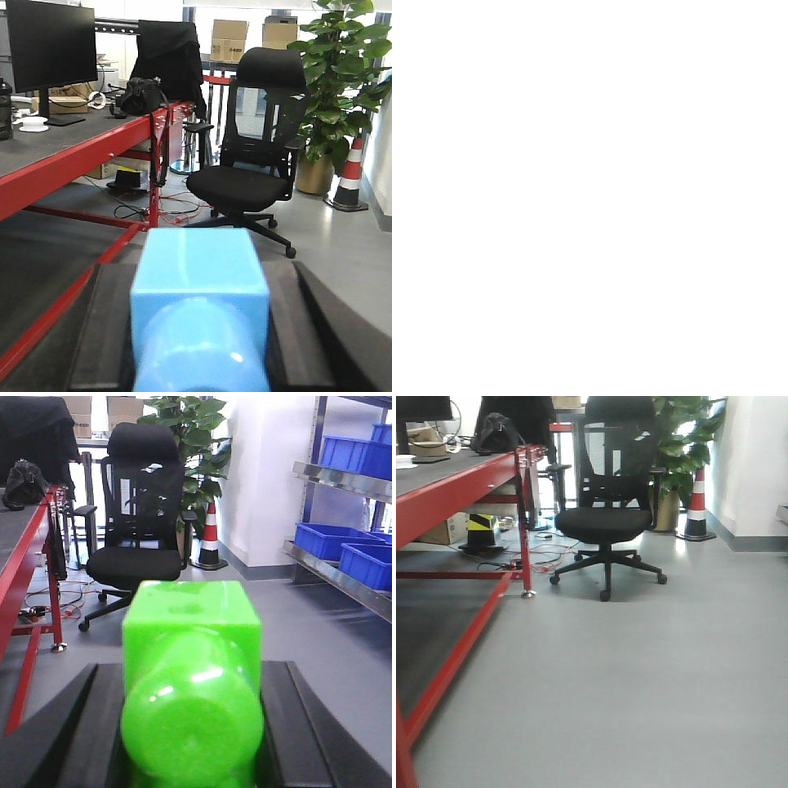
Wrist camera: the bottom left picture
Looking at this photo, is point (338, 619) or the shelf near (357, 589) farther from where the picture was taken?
point (338, 619)

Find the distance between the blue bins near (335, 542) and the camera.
around 2.39 metres

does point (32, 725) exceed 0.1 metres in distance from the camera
nope

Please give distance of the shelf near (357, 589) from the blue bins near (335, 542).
around 0.40 metres

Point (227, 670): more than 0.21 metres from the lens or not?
nope

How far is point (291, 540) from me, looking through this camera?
around 2.84 metres

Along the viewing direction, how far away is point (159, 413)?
around 2.86 metres

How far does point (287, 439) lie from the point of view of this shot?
around 2.57 metres

